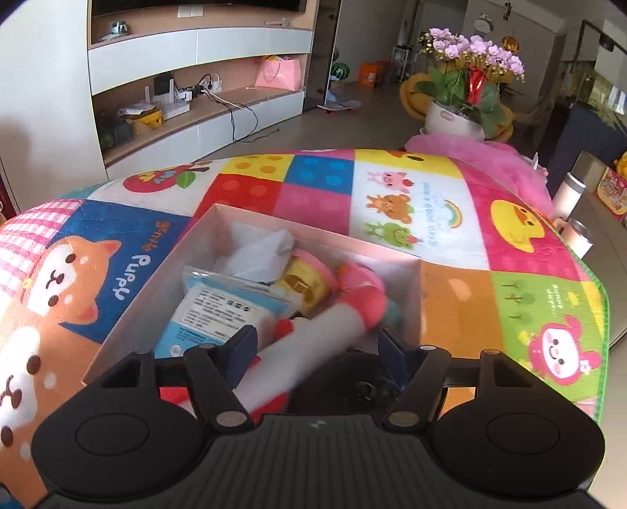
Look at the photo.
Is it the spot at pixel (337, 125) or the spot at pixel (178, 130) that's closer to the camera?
the spot at pixel (178, 130)

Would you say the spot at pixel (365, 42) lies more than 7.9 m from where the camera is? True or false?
false

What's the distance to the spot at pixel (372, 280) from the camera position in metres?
around 0.24 m

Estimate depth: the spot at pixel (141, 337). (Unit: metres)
around 0.17 m

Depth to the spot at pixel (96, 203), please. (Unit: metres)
around 0.33 m

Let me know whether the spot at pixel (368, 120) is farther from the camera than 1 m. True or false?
true

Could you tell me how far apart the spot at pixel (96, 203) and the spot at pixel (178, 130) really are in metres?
around 1.13 m

